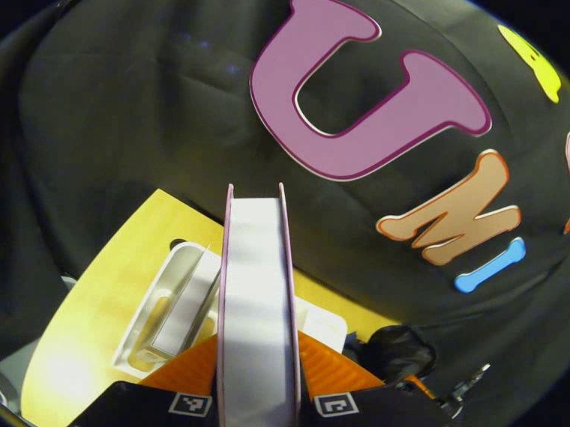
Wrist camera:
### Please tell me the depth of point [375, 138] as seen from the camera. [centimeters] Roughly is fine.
27 cm

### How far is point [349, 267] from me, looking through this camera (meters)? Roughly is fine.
0.57 m

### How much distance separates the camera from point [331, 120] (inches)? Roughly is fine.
13 in

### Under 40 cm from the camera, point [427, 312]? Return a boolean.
false

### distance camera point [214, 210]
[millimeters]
532 mm

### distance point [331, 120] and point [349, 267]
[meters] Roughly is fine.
0.40 m

